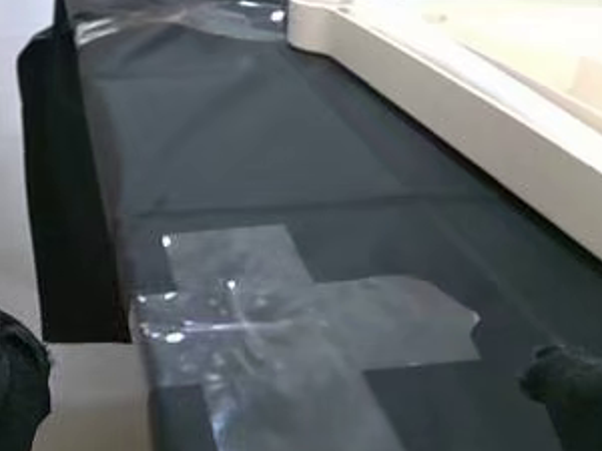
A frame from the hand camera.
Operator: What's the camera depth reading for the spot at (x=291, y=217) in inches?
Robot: 14.8 in
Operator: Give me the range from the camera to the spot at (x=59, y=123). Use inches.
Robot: 34.9 in
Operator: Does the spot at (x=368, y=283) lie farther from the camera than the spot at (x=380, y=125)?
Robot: no
